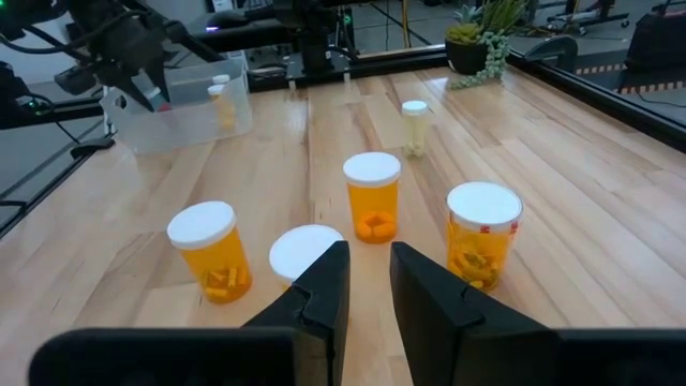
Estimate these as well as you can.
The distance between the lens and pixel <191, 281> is 286 millimeters.
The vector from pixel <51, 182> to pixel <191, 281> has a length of 336 millimeters.
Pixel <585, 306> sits 229 millimeters from the camera.
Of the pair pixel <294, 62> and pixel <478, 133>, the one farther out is pixel <294, 62>.
